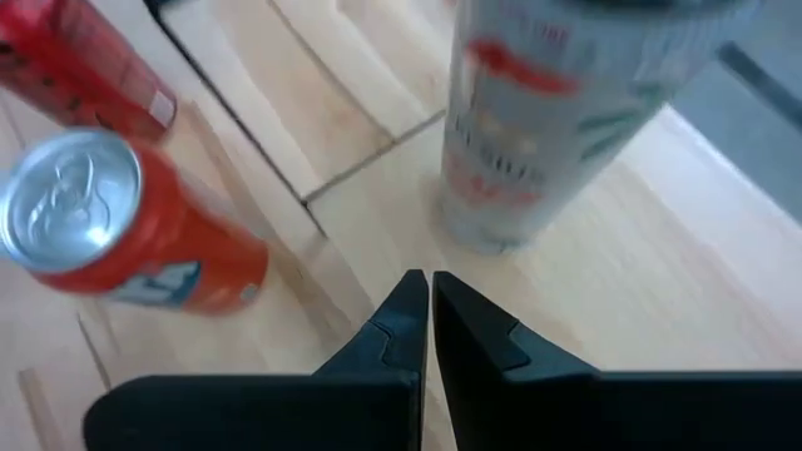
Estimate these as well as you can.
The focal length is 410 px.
The silver canned beverage located at <572, 67> is positioned to the gripper's right.
The red can located at <73, 69> lies roughly 230 mm from the fingertips.
In the gripper's frame, the silver canned beverage located at <572, 67>'s up/down displacement from the approach line is 56 mm up.
